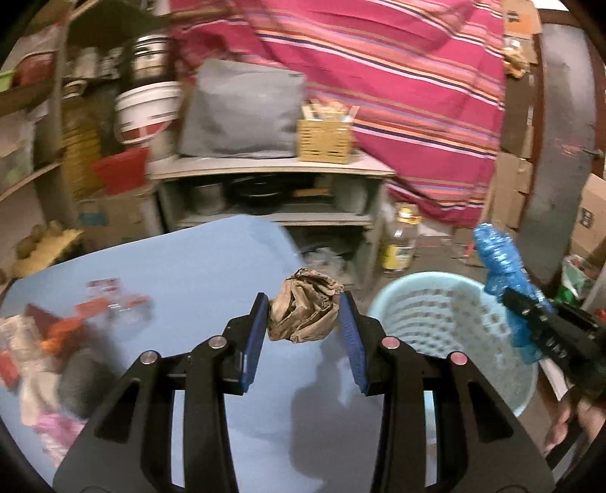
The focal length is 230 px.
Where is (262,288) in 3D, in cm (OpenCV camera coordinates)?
(-5.3, 6.1, 30.3)

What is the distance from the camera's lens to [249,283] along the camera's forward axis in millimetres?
311

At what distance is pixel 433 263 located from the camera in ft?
3.863

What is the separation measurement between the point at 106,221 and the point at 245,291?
62.9 centimetres

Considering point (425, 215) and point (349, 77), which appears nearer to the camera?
point (349, 77)

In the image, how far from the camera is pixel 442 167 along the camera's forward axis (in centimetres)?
103.0

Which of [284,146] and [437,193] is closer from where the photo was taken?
[284,146]

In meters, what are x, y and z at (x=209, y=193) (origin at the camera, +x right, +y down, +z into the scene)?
(-0.330, -0.169, 0.771)

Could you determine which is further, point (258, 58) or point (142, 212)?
point (258, 58)

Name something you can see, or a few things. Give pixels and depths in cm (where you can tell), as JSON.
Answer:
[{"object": "blue bag", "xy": [499, 261], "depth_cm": 15.5}, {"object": "blue table", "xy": [181, 273], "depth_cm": 32.0}, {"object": "basket", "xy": [435, 310], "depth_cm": 32.5}, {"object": "crumpled brown paper ball", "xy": [305, 309], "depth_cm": 11.8}, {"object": "glass jar", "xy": [399, 242]}]

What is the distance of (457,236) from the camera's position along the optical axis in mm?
1340

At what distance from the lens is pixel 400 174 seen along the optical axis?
1.041 metres

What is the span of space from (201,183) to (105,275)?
550 mm

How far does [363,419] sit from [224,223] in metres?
0.410

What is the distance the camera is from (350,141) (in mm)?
639

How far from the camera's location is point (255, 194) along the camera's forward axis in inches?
29.75

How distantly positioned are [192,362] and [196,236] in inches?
15.19

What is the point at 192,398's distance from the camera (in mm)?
47
